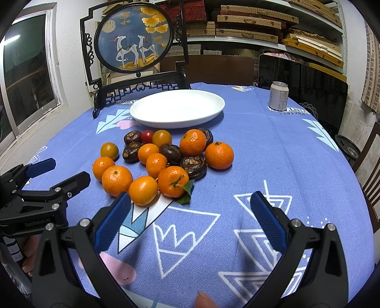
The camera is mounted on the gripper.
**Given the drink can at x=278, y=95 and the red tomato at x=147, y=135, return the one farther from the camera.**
the drink can

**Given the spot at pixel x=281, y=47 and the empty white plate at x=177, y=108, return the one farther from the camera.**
the spot at pixel x=281, y=47

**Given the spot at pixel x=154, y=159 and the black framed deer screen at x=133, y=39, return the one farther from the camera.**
the black framed deer screen at x=133, y=39

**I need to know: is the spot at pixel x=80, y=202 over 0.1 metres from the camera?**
yes

